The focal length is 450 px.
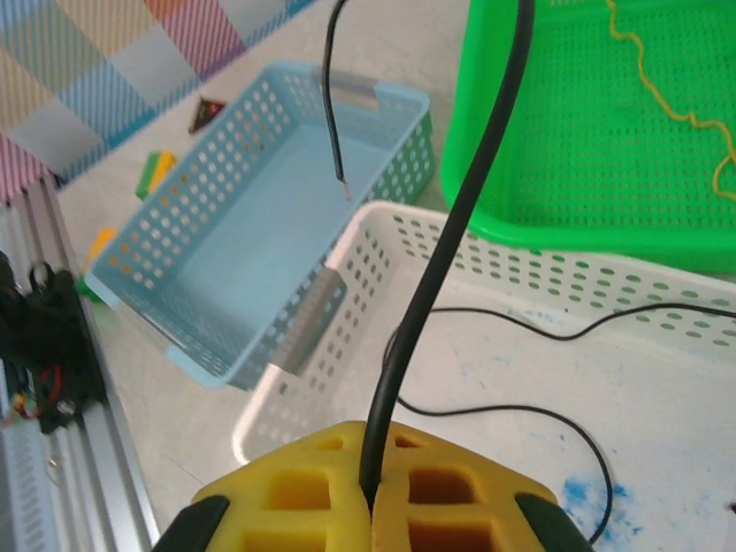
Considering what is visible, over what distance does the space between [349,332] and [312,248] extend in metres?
0.114

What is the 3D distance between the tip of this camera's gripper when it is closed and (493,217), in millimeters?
232

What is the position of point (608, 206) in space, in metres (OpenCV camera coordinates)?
(0.204, -0.059, 0.372)

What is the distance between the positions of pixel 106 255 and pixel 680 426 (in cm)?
47.9

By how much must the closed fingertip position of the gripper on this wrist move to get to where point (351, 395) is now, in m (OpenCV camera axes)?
(-0.011, 0.060, 0.275)

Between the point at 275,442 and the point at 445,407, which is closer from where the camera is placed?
the point at 275,442

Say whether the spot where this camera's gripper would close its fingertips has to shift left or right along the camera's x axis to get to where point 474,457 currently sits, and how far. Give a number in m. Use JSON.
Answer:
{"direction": "right", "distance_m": 0.017}

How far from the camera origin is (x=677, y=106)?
1.290 feet

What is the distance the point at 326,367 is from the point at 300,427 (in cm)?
4.8

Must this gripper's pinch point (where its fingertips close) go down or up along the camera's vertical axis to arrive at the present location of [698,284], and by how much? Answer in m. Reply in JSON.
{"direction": "up", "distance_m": 0.031}

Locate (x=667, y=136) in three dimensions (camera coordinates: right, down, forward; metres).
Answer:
(0.261, -0.121, 0.383)

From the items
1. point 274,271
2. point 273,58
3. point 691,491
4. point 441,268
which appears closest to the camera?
point 441,268

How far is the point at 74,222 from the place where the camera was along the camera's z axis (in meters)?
0.595

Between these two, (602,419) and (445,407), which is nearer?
(602,419)

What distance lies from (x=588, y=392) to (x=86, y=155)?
2.435 feet

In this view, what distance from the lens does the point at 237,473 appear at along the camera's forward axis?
0.070 meters

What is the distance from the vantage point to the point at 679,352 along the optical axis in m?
0.308

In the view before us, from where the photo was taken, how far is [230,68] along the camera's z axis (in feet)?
2.124

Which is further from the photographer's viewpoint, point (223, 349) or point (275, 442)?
point (223, 349)

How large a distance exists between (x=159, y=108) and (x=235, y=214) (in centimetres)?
32.9

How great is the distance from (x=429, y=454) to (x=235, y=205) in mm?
473

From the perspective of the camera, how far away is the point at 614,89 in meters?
0.422

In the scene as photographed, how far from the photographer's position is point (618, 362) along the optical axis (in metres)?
0.317

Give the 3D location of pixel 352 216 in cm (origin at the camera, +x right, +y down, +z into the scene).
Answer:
(-0.8, -4.7, 34.7)

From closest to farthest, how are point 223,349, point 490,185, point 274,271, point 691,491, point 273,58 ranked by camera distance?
point 691,491
point 490,185
point 223,349
point 274,271
point 273,58

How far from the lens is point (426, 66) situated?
0.523 metres

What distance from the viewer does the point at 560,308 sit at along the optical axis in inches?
13.56
